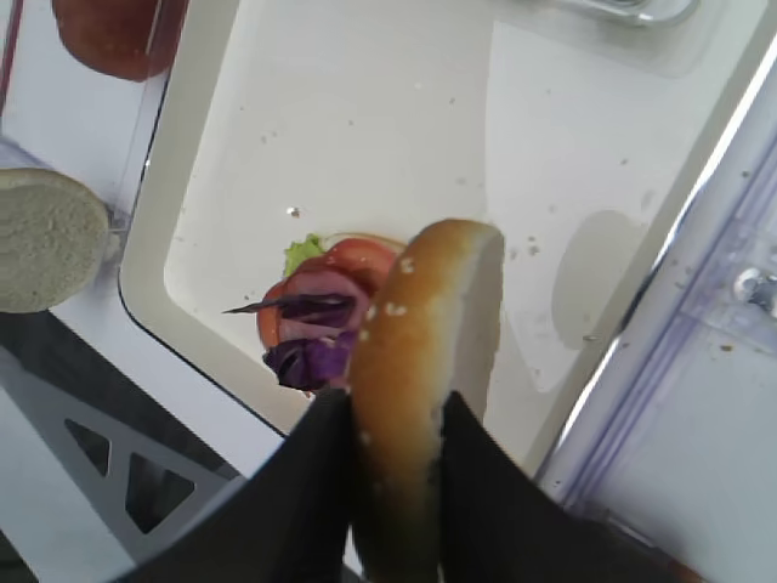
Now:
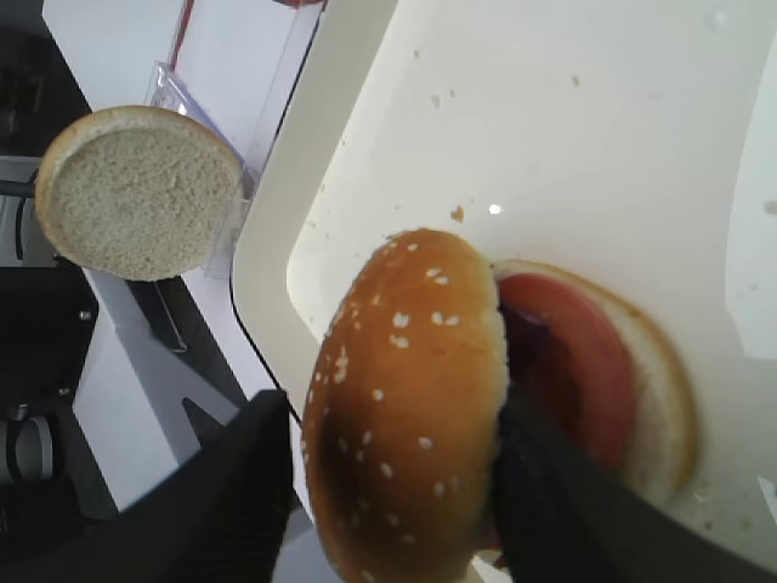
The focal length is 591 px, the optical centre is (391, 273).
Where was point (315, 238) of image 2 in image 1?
[184, 249]
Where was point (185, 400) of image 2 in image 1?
[66, 421]
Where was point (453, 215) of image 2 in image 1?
[292, 214]
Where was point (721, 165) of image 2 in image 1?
[435, 162]
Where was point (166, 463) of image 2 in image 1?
[61, 480]
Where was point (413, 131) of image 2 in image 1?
[251, 161]
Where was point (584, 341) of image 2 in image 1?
[386, 268]
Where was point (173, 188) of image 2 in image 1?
[50, 230]
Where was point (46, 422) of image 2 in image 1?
out of view
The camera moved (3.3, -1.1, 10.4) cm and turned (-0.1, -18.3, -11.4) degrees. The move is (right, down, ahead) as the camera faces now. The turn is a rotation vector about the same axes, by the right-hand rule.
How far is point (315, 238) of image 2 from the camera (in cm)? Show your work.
Match in image 1: (184, 249)
Lens distortion: small
Corrected for the turn = (184, 249) rotated by (0.1, 18.3, 11.4) degrees = (388, 229)
Disparity in x = 388 - 315 = 73 px
Pixels from centre = 388 - 391 = -3 px
Depth = (focal length * move right - pixels from centre * move ahead) / disparity = (591 * 3.3 - (-3) * 10.4) / 73 = (1950.3 - (-31.2)) / 73 = 1981.5 / 73 = 27.1 cm
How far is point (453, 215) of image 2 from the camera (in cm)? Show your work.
Match in image 1: (292, 214)
Lens distortion: small
Corrected for the turn = (292, 214) rotated by (0.1, 18.3, 11.4) degrees = (495, 213)
Disparity in x = 495 - 453 = 42 px
Pixels from centre = 495 - 391 = 104 px
Depth = (focal length * move right - pixels from centre * move ahead) / disparity = (591 * 3.3 - 104 * 10.4) / 42 = (1950.3 - 1081.6) / 42 = 868.7 / 42 = 20.7 cm
